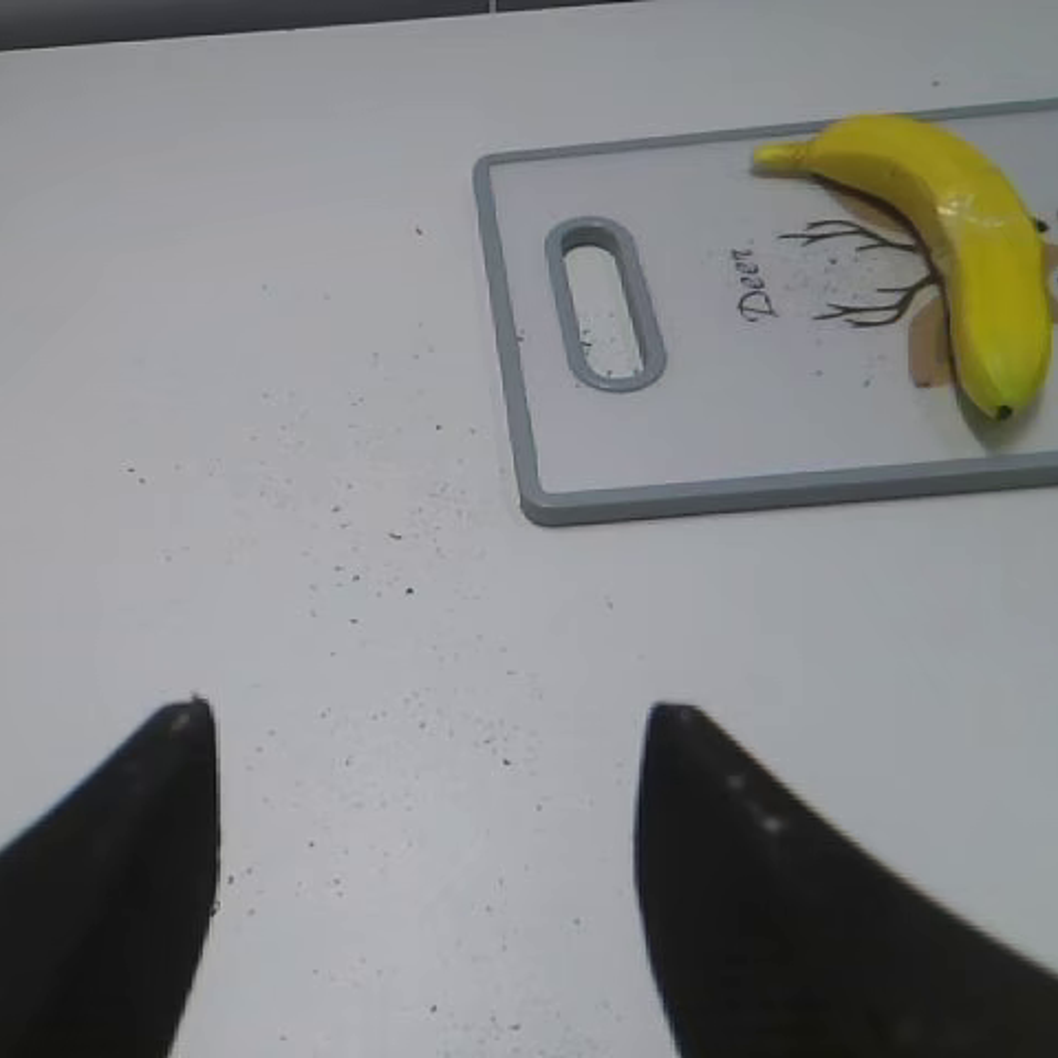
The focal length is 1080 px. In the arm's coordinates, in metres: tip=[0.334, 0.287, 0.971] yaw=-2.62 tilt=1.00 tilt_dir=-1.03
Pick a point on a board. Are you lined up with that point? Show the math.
Board: pixel (578, 472)
Spot straight below the gripper: below the image
Offset right in the image ~ 0.056 m
Offset up in the image ~ 0.212 m
Image right, in the arm's axes = (cos(yaw), sin(yaw)) = (cos(-2.62), sin(-2.62)) = (-0.867, -0.498)
Image up, in the arm's axes = (-sin(yaw), cos(yaw)) = (0.498, -0.867)
Move = offset right * image right + offset up * image up = 0.056 * (-0.867, -0.498) + 0.212 * (0.498, -0.867) = (0.057, -0.212) m
Target = tip + move = (0.334, 0.287) + (0.057, -0.212) = (0.391, 0.075) m
Distance to move = sqrt(0.057**2 + (-0.212)**2) = 0.220 m
Lined up (within 0.02 m)? 0.220 >= 0.02, so no
